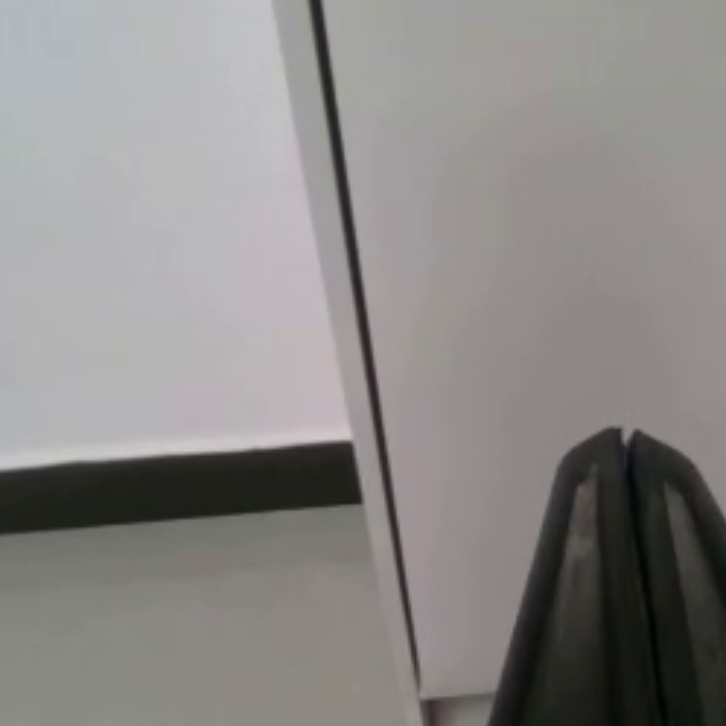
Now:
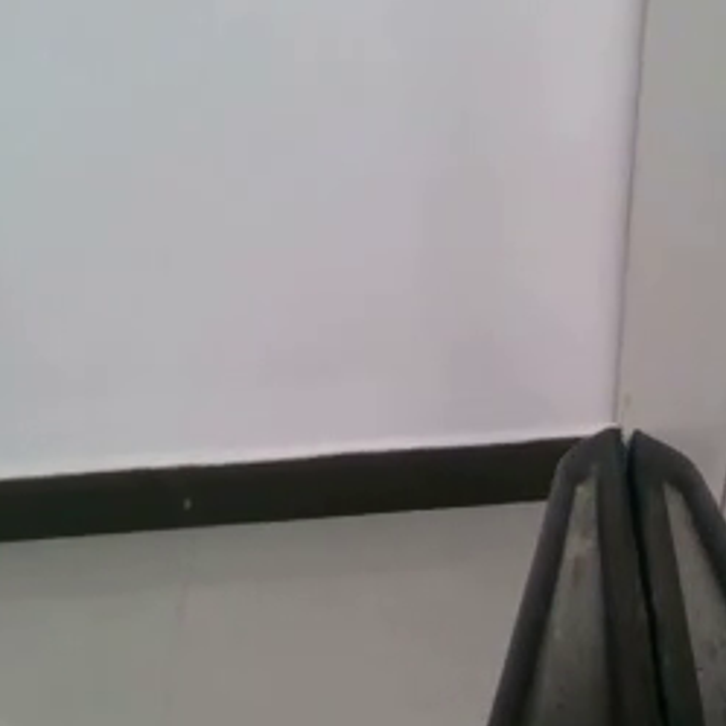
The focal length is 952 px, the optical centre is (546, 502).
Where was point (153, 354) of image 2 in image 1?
out of view
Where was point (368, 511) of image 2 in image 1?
[104, 524]
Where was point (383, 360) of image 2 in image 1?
[79, 360]
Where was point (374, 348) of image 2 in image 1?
[64, 348]
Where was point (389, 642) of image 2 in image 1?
[105, 686]
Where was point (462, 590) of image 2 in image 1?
[200, 621]
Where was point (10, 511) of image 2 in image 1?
out of view
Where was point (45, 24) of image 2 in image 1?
out of view
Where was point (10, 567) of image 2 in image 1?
out of view
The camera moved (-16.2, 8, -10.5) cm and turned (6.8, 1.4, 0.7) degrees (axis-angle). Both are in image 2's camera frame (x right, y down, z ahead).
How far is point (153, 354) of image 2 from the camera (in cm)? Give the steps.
Match in image 1: out of view, so can't triangulate
Estimated depth ≈ 59.3 cm
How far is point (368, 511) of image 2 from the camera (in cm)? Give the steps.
Match in image 1: (104, 524)
Lens distortion: small
Without the rotation = (104, 524) rotated by (-6.8, -1.4, -0.7) degrees = (72, 645)
Shift in x = 72 − 368 = -296 px
Pixels from centre = 72 − 546 = -474 px
Depth = (focal length × move right − pixels from centre × move ahead) ÷ shift = (952 × (-16.2) − (-474) × (-10.5)) ÷ (-296) = (-15422.4 − 4977) ÷ (-296) = -20399.4 ÷ (-296) = 68.9 cm
